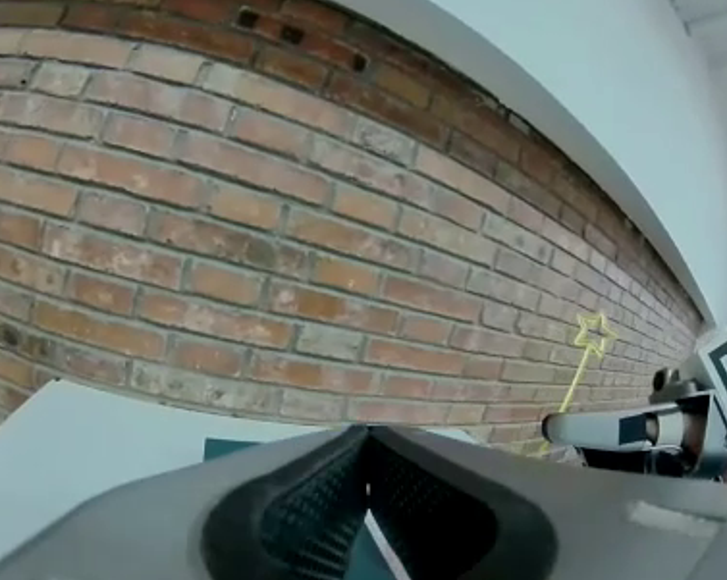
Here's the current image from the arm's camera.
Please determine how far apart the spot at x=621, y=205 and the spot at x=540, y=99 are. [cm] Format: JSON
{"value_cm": 46.9}
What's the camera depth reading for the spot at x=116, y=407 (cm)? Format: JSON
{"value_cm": 33.5}
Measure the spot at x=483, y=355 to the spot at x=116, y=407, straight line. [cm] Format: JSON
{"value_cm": 67.6}
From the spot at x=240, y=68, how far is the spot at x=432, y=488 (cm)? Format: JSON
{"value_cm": 51.3}
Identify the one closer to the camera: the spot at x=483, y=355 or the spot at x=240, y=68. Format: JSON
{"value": "spot at x=240, y=68"}
